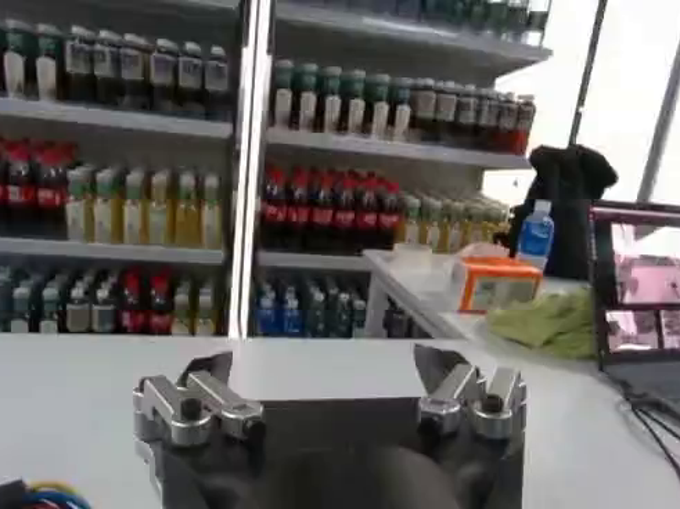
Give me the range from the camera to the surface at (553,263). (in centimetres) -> I'd say 124 cm.
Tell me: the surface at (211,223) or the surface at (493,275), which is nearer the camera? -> The surface at (493,275) is closest.
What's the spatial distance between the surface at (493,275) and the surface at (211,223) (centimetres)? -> Around 81 cm, point to point.
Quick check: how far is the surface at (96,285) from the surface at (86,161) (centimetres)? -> It comes to 44 cm.
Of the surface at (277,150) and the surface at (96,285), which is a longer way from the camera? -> Probably the surface at (277,150).
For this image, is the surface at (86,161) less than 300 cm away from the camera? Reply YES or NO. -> YES
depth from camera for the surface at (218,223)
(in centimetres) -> About 131 cm.
